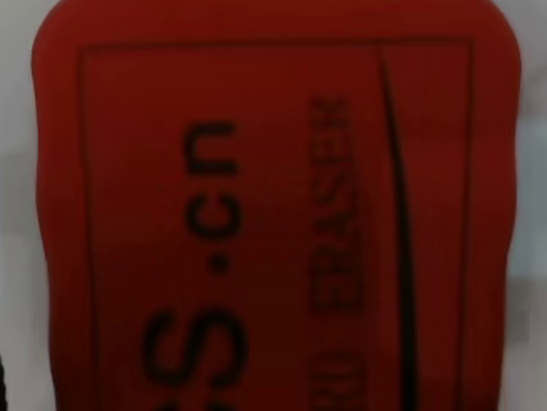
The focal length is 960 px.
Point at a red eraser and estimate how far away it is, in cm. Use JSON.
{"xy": [276, 148], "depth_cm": 11.0}
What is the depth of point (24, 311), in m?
0.141
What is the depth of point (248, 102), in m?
0.109
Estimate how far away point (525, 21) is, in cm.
13.3
